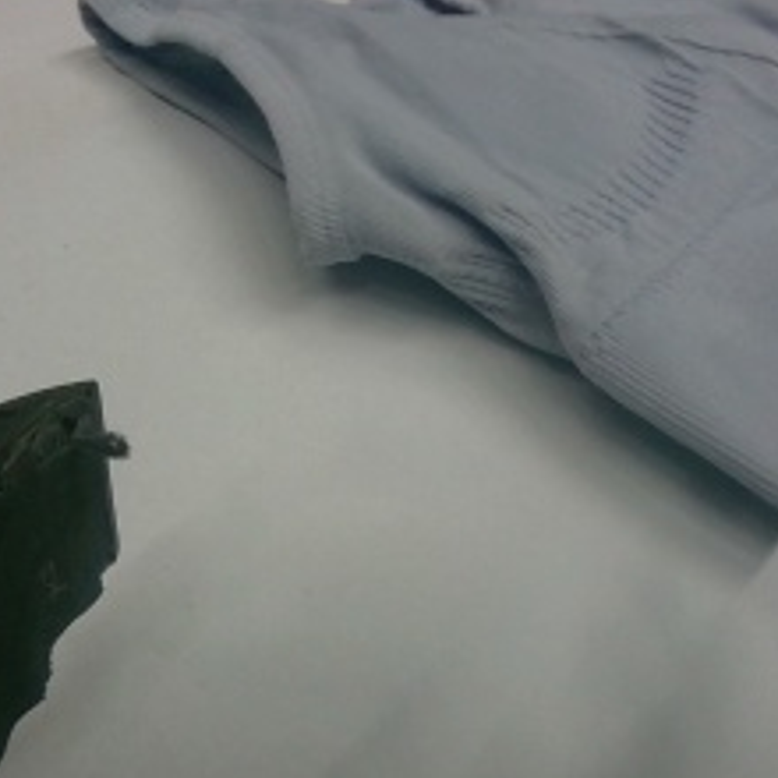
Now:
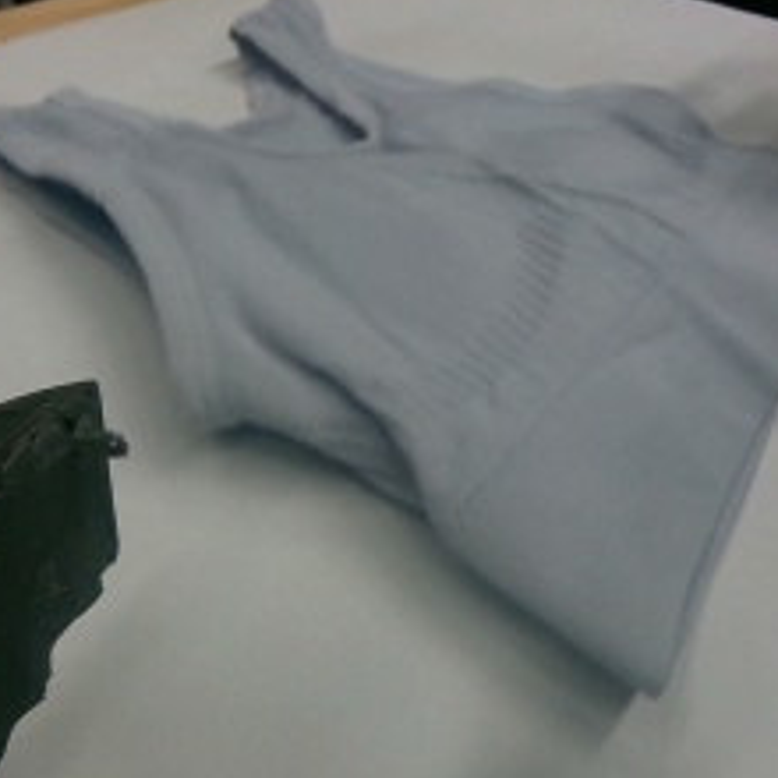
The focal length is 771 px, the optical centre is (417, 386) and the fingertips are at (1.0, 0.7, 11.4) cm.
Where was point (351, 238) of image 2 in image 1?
[473, 85]
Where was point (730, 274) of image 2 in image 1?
out of view
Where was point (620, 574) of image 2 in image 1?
[771, 407]
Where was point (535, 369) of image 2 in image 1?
[671, 212]
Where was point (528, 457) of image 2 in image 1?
[668, 291]
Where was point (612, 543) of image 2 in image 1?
[760, 379]
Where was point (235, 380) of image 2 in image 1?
[357, 207]
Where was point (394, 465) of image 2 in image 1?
[521, 296]
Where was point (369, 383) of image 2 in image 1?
[498, 207]
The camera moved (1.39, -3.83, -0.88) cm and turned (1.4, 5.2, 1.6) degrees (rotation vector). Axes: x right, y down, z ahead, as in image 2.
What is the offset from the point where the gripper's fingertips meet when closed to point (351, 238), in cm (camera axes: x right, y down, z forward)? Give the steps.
Match in image 1: (473, 85)
Lens distortion: small
Corrected for the turn = (473, 85) rotated by (-1.4, -5.2, -1.6) degrees = (395, 107)
Parallax in y = 107 - 238 = -131 px
Pixels from centre = 107 - 386 = -279 px
Depth = (focal length · move down - pixels from centre · move ahead) / parallax = (771 · (-3.83) - (-279) · (-0.88)) / (-131) = (-2952.93 - 245.52) / (-131) = -3198.45 / (-131) = 24.4 cm
Right of the camera = (x - centre x) · depth / focal length = (351 - 417) · 24.4 / 771 = -2.1 cm
Down from the camera = (y - centre y) · depth / focal length = (238 - 386) · 24.4 / 771 = -4.7 cm
Offset = (right, down, depth) - fingertips = (-2.1, -4.7, 24.4) - (1.0, 0.7, 11.4) = (-3.1, -5.4, 13.0) cm
If I closed now, would that point be between the fingertips? no
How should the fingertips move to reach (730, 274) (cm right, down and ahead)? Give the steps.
Match in image 1: out of view, so can't triangulate
Depth ≈ 26.4 cm
Right of the camera = (x - centre x) · depth / focal length = (730 - 417) · 26.4 / 771 = 10.7 cm
Down from the camera = (y - centre y) · depth / focal length = (274 - 386) · 26.4 / 771 = -3.8 cm
Offset = (right, down, depth) - fingertips = (10.7, -3.8, 26.4) - (1.0, 0.7, 11.4) = (9.7, -4.5, 15.0) cm
If I closed now, would that point be between the fingertips? no
